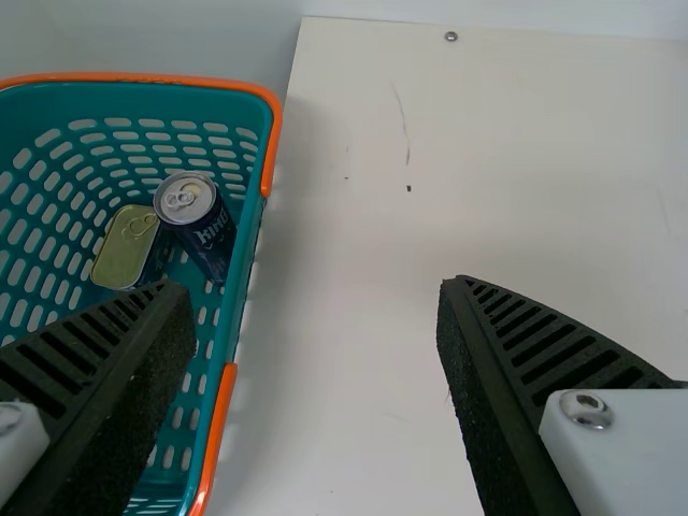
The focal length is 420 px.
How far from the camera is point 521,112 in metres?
0.421

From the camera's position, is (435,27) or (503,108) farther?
(435,27)

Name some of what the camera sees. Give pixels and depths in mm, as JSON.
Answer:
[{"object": "basket", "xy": [242, 291], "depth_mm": 301}, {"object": "flat tin", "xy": [125, 247], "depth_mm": 452}, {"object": "dark blue can", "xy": [202, 220], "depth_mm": 361}]

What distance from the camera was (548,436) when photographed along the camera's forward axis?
0.067 metres

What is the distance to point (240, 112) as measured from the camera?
0.390 meters

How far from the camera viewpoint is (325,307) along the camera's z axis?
1.110 feet

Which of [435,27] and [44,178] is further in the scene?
[435,27]

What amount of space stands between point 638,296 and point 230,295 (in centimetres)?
32.3

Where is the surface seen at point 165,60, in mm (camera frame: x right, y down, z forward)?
(-235, -251, 547)

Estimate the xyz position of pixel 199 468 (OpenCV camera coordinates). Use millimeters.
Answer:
(-81, 122, 234)

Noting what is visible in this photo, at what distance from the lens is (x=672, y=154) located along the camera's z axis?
0.399m

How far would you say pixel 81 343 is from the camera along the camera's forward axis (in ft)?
0.284

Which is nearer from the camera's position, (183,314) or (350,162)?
(183,314)

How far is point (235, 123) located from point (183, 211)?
0.106 metres

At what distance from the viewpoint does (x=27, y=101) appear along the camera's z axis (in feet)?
1.250

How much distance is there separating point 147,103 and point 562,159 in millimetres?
403

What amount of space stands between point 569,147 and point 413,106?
156mm

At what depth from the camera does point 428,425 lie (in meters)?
0.302
